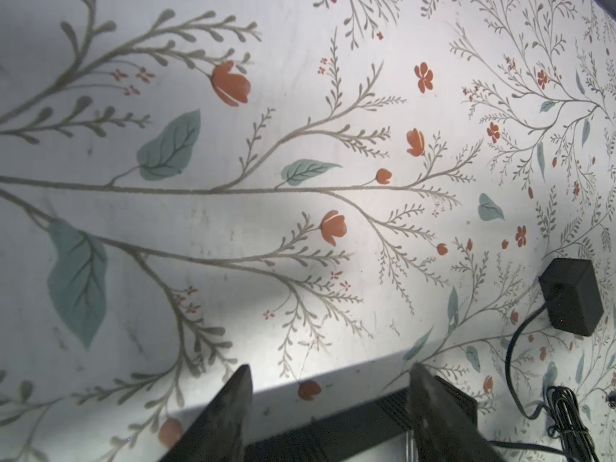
(1) What horizontal direction, left or right, takes the switch at (340, 427) to the black power adapter at (569, 301) in this picture?
Solution: Right
(2) Is the black power adapter at (569, 301) farther from the camera than the switch at (340, 427)? Answer farther if so, closer if not.
Solution: Farther
(3) Is the switch at (340, 427) down or up from the black power adapter at (569, 301), going by the image?
Solution: Down
